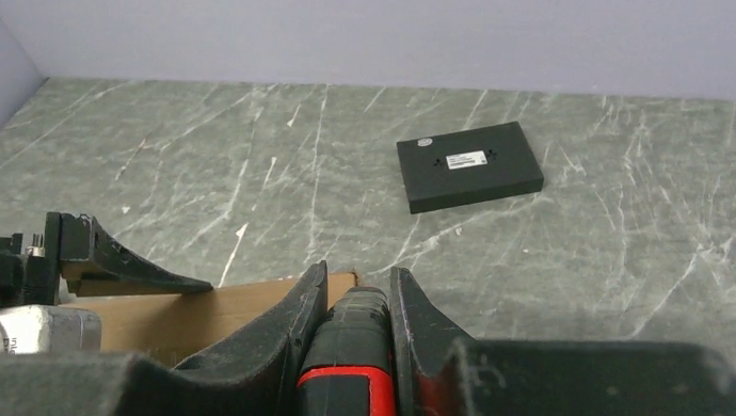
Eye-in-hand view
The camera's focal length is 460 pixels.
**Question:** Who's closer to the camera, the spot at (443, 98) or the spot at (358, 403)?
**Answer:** the spot at (358, 403)

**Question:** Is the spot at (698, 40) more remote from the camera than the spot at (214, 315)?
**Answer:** yes

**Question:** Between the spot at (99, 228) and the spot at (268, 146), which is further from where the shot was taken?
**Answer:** the spot at (268, 146)

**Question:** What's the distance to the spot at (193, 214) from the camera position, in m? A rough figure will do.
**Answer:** 0.60 m

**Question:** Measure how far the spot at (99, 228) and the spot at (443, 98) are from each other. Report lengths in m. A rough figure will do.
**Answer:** 0.54 m

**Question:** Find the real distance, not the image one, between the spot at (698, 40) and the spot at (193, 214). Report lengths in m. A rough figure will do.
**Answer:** 0.66 m

